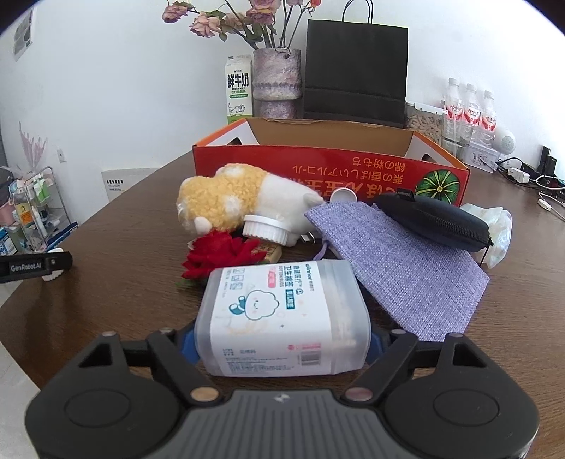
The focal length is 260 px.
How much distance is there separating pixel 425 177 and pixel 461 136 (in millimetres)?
412

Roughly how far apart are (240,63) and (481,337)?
0.766 meters

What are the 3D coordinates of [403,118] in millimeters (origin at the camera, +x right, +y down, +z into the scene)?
(296, -338, 537)

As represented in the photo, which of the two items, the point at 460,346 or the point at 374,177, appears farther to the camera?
the point at 374,177

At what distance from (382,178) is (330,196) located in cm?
6.3

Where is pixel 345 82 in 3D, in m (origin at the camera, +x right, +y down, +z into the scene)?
(0.153, -0.425, 0.531)

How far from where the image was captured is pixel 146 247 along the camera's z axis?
0.800ft

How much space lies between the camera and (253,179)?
234 millimetres

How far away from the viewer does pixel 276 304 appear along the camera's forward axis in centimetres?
12.9

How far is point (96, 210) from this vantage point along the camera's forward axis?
118.3 centimetres

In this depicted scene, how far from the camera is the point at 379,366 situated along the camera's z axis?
68mm

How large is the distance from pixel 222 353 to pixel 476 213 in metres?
0.250

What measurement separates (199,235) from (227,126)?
25.1cm

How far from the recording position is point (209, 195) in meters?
0.203

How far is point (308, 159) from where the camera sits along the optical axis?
26.8 cm

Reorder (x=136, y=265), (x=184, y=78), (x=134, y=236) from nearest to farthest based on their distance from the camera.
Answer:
(x=136, y=265) < (x=134, y=236) < (x=184, y=78)

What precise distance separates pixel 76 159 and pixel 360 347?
5.060ft

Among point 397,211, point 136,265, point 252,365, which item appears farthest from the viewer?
point 136,265

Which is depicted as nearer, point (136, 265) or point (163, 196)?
point (136, 265)

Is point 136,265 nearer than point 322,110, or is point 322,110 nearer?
point 136,265

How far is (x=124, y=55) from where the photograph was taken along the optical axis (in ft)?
2.142

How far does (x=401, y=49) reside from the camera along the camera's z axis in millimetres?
429

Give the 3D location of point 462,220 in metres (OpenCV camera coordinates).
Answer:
(0.123, -0.024, 0.149)
